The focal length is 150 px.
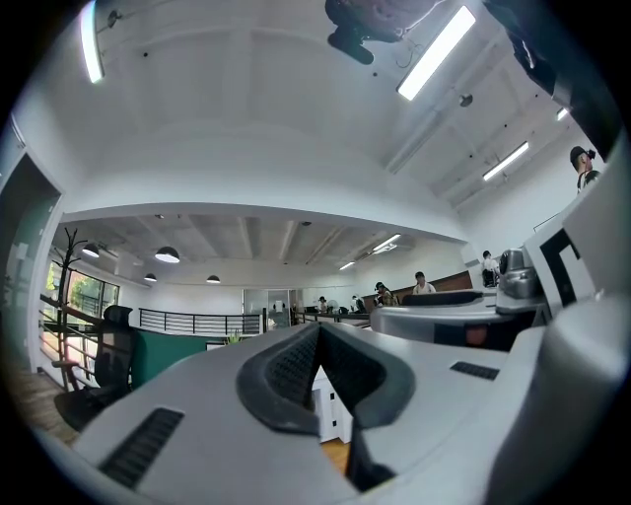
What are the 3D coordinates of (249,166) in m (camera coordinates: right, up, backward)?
(-0.791, 1.011, -1.532)

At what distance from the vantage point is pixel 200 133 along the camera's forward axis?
146.7cm

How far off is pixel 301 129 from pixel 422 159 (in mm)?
2441

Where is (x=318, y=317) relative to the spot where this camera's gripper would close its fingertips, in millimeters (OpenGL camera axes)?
(48, -1737, -3741)

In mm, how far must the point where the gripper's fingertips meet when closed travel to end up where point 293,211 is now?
1512

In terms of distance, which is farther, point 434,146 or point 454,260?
point 454,260

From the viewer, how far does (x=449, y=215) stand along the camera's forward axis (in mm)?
2977

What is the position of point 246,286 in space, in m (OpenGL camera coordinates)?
(-3.104, -1.561, -6.160)

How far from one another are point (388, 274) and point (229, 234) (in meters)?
6.35

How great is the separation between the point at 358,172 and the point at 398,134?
111.3 cm

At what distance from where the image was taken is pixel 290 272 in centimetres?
703.2

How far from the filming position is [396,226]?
6.576 ft

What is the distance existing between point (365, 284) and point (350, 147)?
6.12 m

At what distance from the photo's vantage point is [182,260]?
535.5 cm

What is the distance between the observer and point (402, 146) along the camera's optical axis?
6.877ft

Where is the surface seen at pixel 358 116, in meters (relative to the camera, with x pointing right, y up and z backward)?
(0.637, 2.071, -1.775)

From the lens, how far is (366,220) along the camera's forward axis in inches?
70.93

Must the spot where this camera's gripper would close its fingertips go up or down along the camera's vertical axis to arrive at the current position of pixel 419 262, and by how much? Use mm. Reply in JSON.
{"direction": "down", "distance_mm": 360}

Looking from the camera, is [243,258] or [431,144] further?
[243,258]

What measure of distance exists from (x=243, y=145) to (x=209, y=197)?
96.4 centimetres

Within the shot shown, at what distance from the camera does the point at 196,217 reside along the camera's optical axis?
346.9cm

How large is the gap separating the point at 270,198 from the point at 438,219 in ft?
10.75

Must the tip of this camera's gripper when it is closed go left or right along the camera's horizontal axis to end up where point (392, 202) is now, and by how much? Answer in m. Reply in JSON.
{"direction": "right", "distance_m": 1.200}

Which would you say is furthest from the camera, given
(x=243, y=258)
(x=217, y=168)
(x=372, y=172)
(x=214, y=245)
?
(x=243, y=258)

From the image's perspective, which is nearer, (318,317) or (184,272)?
(318,317)

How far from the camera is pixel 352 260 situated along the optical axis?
21.481 feet

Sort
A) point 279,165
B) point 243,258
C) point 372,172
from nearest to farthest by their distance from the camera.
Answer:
1. point 279,165
2. point 372,172
3. point 243,258
